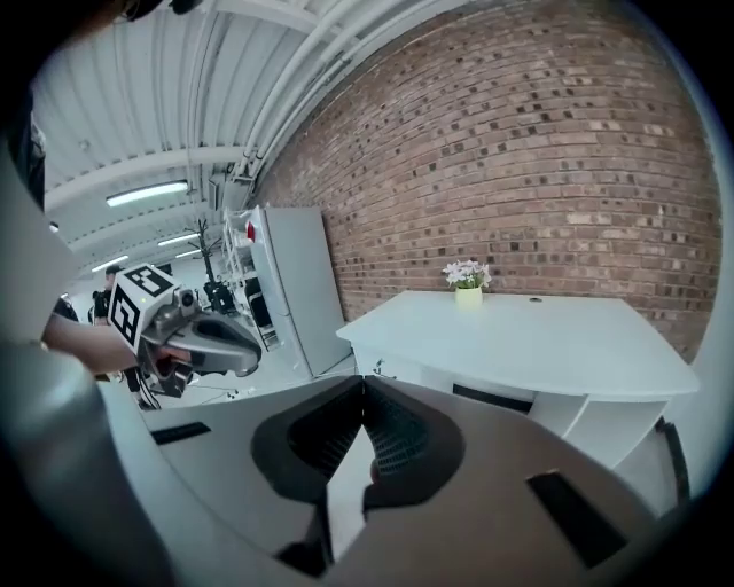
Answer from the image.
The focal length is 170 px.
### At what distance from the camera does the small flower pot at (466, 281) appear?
70 centimetres

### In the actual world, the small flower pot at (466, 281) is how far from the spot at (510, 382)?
49 centimetres

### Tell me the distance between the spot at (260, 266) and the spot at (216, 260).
439 centimetres

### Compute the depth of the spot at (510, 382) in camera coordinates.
30 centimetres

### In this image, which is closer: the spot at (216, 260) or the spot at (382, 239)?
the spot at (382, 239)

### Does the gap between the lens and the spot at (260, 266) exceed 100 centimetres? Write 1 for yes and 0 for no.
1

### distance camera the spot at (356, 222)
131 centimetres

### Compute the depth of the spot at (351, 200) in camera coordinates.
126 centimetres

